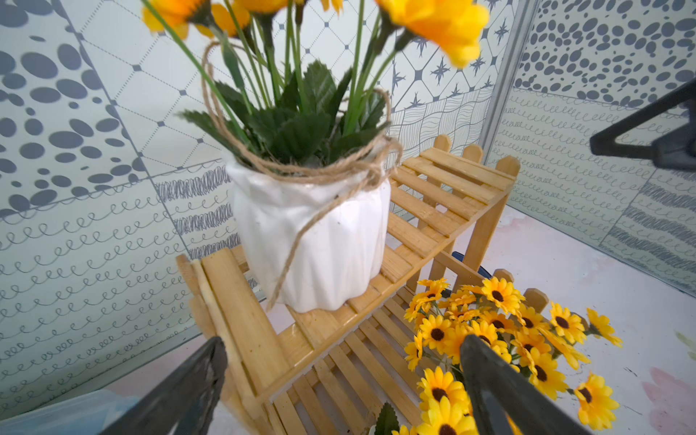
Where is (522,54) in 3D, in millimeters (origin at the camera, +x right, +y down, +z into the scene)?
(448, -367, 608)

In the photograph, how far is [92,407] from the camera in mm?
246

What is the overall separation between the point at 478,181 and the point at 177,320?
510 mm

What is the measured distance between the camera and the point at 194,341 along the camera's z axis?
1.350ft

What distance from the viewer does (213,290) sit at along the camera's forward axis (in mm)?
147

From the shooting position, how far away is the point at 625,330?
40.6 centimetres

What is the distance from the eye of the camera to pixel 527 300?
279 millimetres

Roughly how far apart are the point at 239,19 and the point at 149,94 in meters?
0.249

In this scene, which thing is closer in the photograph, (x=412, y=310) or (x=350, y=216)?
(x=350, y=216)

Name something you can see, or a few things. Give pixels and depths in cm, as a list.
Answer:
- shelves (433, 195): 22.4 cm

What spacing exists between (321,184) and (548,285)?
1.909ft

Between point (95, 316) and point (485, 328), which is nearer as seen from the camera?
point (485, 328)

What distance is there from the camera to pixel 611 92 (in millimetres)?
503

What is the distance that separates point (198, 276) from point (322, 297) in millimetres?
81

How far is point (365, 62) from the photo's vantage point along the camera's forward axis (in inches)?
4.06

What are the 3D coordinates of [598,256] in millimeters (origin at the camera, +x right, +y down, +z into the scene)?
(554, 92, 529)

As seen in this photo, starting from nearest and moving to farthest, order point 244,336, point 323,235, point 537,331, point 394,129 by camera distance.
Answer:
1. point 323,235
2. point 244,336
3. point 537,331
4. point 394,129

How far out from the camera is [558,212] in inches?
25.96
